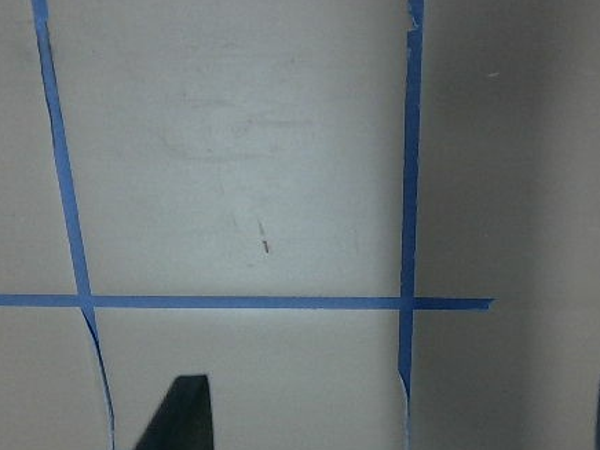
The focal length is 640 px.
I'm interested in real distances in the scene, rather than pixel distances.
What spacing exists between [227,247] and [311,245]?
6.0cm

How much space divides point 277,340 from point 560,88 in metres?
0.269

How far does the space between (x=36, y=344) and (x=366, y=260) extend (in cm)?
26.6

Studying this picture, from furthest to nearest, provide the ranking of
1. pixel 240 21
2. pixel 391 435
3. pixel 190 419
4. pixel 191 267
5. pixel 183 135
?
pixel 391 435 > pixel 191 267 > pixel 183 135 > pixel 240 21 > pixel 190 419

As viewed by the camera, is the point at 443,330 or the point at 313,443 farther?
the point at 313,443

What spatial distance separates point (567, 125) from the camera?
41.1 cm

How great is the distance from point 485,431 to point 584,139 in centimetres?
24.0

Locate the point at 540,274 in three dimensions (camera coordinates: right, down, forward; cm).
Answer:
(17.2, 3.5, 44.8)

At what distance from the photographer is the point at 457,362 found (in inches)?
18.88

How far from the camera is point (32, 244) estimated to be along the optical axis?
1.593 feet

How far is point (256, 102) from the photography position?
0.431 m

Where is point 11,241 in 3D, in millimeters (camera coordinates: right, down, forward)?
(-208, 12, 487)

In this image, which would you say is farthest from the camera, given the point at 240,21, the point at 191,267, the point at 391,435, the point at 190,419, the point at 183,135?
the point at 391,435

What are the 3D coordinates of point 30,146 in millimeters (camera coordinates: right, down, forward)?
(-184, -54, 460)

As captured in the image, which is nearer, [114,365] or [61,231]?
[61,231]

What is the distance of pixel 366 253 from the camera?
45.8cm

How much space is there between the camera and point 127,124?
1.464 feet

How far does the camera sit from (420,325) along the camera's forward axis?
1.550 ft

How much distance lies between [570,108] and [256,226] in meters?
0.227

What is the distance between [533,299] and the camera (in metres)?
0.455

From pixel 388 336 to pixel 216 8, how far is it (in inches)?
10.16

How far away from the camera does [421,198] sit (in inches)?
17.31

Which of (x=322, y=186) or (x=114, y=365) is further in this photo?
(x=114, y=365)
